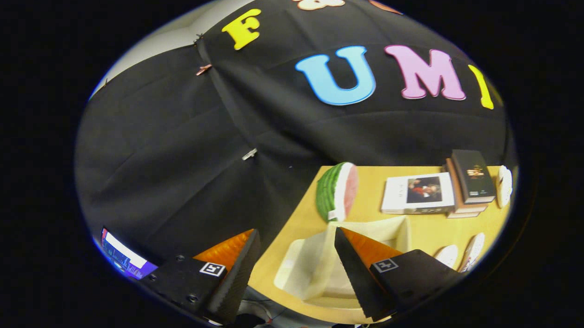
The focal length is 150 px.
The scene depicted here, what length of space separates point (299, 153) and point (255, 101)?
471mm

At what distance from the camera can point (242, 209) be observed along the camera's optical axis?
964 millimetres

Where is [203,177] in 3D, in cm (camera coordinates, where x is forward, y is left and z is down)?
(80.1, 53.0, 8.5)

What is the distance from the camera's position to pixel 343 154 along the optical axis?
2.784ft

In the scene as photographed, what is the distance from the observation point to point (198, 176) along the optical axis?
77.4 centimetres

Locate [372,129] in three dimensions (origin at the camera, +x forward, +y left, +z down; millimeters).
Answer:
(685, -408, -205)

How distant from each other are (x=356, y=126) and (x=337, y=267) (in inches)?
28.58

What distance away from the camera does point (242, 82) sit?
76.4 centimetres

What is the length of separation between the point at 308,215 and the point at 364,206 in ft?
0.838

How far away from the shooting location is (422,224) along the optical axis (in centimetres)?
34.4

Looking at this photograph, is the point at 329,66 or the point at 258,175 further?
the point at 258,175

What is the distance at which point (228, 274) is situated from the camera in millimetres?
62

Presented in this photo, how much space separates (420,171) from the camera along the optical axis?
53.5 centimetres

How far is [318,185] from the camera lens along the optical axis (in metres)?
0.646

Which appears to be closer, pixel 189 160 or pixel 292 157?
pixel 189 160

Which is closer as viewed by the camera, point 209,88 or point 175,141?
point 175,141

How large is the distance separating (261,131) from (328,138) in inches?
17.68
